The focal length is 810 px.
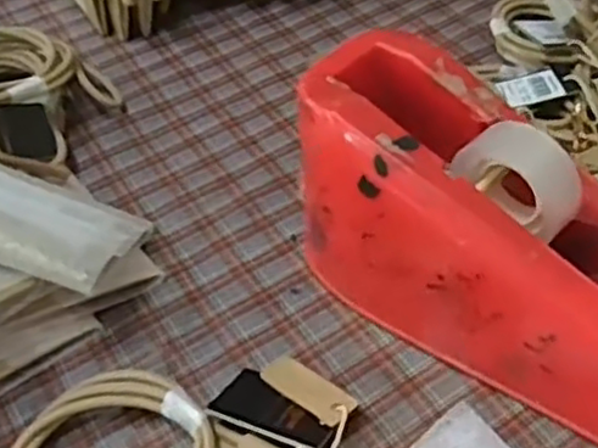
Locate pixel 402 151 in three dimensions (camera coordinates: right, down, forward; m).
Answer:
(0.038, -0.027, 0.296)

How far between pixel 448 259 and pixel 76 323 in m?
0.17

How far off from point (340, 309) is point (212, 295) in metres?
0.06

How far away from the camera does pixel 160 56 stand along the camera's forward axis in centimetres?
51.8

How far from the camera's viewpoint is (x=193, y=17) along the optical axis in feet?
1.77

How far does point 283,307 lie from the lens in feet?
1.22

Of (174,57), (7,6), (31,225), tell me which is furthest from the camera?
(7,6)

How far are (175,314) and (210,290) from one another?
19 mm

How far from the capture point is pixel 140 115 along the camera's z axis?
482 millimetres

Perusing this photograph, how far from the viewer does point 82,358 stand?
0.37 m

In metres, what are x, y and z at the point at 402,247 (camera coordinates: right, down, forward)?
(0.041, 0.009, 0.313)

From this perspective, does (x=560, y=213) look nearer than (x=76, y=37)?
Yes

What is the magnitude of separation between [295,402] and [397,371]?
0.04 m

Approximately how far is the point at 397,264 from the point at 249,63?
22.9 cm

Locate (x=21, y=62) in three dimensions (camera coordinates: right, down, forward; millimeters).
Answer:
(-162, -95, 493)

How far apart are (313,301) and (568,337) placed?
0.13 metres

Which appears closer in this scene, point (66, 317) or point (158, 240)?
point (66, 317)

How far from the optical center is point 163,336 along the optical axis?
0.37 m

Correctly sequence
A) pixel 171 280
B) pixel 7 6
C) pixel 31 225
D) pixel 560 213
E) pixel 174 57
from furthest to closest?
pixel 7 6, pixel 174 57, pixel 171 280, pixel 31 225, pixel 560 213

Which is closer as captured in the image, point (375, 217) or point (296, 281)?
point (375, 217)

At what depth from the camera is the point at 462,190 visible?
0.955ft

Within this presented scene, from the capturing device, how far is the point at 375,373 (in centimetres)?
34.0

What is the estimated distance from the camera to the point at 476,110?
31.3 cm
